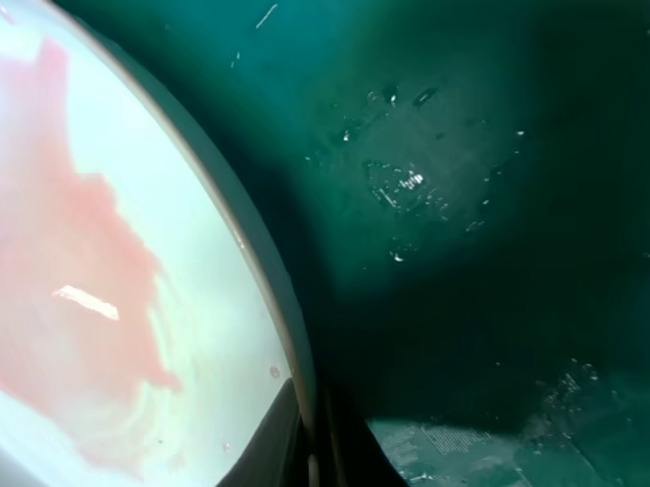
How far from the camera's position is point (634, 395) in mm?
76

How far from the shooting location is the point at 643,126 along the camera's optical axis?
0.063 metres

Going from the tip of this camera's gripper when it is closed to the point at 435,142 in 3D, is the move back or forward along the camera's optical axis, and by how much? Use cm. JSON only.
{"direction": "back", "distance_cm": 2.1}

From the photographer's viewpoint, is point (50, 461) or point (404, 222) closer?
point (404, 222)

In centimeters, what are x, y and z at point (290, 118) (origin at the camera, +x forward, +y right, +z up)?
(8.2, -0.6, 2.3)

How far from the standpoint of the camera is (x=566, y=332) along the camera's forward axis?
7.6cm

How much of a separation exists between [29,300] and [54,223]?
31 millimetres

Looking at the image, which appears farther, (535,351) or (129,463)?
(129,463)

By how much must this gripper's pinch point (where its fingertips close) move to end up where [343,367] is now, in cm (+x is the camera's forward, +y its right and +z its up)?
(0.0, 0.7, 0.8)

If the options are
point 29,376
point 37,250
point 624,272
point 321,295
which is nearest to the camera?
point 624,272

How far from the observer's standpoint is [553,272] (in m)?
0.074

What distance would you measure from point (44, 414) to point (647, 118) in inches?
6.74

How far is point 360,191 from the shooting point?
81 mm

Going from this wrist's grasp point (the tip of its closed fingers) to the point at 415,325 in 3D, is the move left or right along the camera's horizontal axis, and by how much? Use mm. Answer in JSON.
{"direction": "right", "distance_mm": 20}

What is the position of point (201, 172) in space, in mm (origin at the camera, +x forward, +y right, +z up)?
(86, -24, 14)

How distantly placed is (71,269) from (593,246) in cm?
11.5

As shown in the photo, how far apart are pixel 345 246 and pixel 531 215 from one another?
1.30 inches

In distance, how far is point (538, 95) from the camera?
67 millimetres

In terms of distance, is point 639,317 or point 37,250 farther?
point 37,250

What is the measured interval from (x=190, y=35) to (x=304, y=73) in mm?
25

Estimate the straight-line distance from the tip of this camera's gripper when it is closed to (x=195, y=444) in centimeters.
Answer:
4.1

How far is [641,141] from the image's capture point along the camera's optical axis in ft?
0.210

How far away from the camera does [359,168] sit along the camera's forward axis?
0.080m

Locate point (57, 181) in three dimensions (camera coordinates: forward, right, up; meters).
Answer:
(0.102, -0.064, 0.015)

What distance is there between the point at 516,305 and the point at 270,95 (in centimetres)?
5.8

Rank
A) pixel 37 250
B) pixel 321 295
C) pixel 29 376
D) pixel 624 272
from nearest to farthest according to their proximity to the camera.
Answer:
1. pixel 624 272
2. pixel 321 295
3. pixel 37 250
4. pixel 29 376

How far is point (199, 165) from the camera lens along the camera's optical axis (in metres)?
0.085
